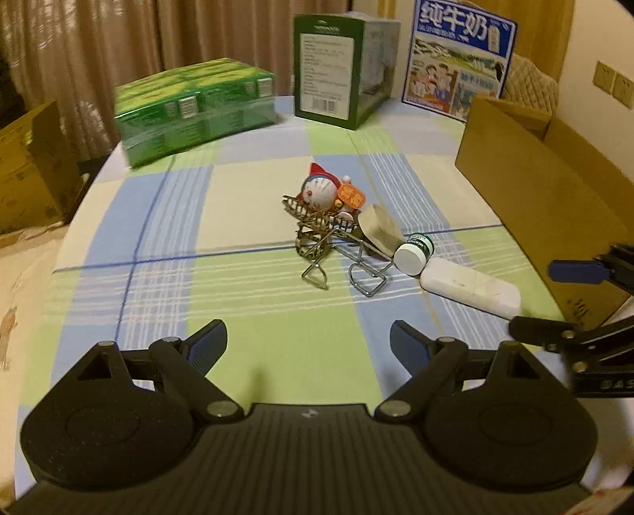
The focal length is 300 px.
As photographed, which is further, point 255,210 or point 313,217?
point 255,210

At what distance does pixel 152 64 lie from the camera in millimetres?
1052

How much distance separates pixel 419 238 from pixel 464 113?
475mm

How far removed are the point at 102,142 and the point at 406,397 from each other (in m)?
1.771

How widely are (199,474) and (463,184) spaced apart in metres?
0.456

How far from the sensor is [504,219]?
333 mm

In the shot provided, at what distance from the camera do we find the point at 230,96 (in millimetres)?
408

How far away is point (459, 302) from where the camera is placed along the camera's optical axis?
0.836 ft

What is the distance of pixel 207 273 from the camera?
0.898 feet

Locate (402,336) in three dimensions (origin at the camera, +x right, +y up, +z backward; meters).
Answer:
(0.042, -0.038, -0.124)

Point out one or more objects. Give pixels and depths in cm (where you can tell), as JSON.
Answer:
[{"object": "green carton pack", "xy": [194, 107], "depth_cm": 38.7}, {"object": "beige block", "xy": [380, 230], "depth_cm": 27.0}, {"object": "blue milk carton", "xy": [462, 60], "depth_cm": 47.0}, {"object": "green-and-white jar", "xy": [414, 254], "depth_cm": 25.9}, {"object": "green box", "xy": [345, 67], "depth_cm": 41.0}, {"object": "wire rack", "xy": [325, 234]}]

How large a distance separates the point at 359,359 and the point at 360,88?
418 mm

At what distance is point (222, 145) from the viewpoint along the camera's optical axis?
0.439 m

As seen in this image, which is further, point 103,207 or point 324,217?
point 103,207

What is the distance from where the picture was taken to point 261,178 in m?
0.380

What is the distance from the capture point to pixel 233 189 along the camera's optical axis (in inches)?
14.27

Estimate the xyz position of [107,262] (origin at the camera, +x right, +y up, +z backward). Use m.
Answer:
(-0.226, -0.012, -0.276)

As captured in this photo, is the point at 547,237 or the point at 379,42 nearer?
the point at 547,237
